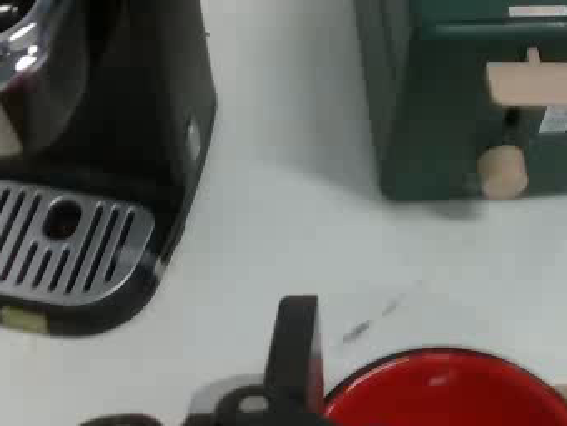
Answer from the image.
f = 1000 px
Any idea how far the black coffee maker seen at x=20, y=52 is from point x=517, y=69? (in inches) Round it.
Around 10in.
What distance is there between point x=167, y=353 and point x=192, y=130? (in inches) Round it.
~5in
Where in the image do you see the red bowl, and how far from the camera (in inches)?
x=461, y=408, 20in
Point x=197, y=185 is how far from the camera? (in inches) Round it.
Approximately 24in.
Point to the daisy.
This photo doesn't show any daisy.
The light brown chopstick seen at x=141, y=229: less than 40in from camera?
No light brown chopstick in view, so I can't say.
